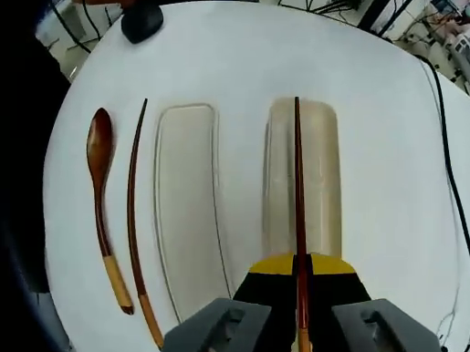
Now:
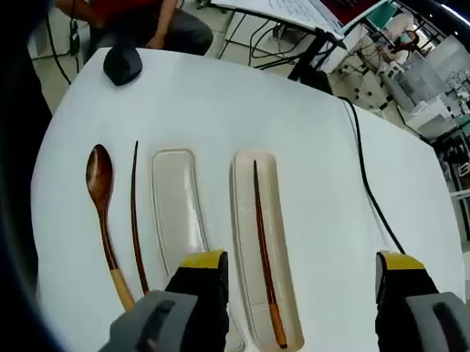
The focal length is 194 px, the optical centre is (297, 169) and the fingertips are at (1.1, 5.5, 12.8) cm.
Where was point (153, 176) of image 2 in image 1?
[159, 138]
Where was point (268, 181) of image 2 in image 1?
[325, 144]
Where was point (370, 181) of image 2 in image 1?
[451, 162]
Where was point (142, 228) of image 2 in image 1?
[139, 204]
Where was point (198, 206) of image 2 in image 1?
[212, 173]
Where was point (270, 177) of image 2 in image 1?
[328, 138]
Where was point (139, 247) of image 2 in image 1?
[134, 228]
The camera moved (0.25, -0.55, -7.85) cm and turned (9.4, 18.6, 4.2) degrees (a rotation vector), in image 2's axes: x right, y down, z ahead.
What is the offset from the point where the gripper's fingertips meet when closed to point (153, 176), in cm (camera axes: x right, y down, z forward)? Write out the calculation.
Match in image 1: (159, 138)
Lens distortion: significant, but it mostly cancels in the depth
Without the rotation = (159, 138) rotated by (-9.4, -18.6, -4.2) degrees = (31, 182)
Disparity in x = 31 - 153 = -122 px
Pixels from centre = 31 - 297 = -266 px
Depth = (focal length × move right - pixels from centre × move ahead) / disparity = (194 × 0.25 - (-266) × (-7.85)) / (-122) = (48.5 - 2088.1) / (-122) = -2039.6 / (-122) = 16.7 cm
Right of the camera ≈ -15.5 cm
Down from the camera ≈ 0.8 cm
From the fingertips = (right, down, depth) - fingertips = (-15.5, 0.8, 16.7) - (1.1, 5.5, 12.8) = (-16.6, -4.7, 3.9) cm
Between the fingers? no
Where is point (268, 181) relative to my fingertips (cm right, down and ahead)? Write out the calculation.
Match in image 1: (325, 144)
Lens distortion: small
Without the rotation = (325, 144) rotated by (-9.4, -18.6, -4.2) degrees = (261, 177)
Disparity in x = 261 - 268 = -7 px, too small to triangulate
Depth by eye ≈ 23.6 cm
Right of the camera = (x - centre x) × depth / focal length = (268 - 297) × 23.6 / 194 = -3.5 cm
Down from the camera = (y - centre y) × depth / focal length = (181 - 169) × 23.6 / 194 = 1.5 cm
From the fingertips = (right, down, depth) - fingertips = (-3.5, 1.5, 23.6) - (1.1, 5.5, 12.8) = (-4.6, -4.0, 10.8) cm
Between the fingers? no
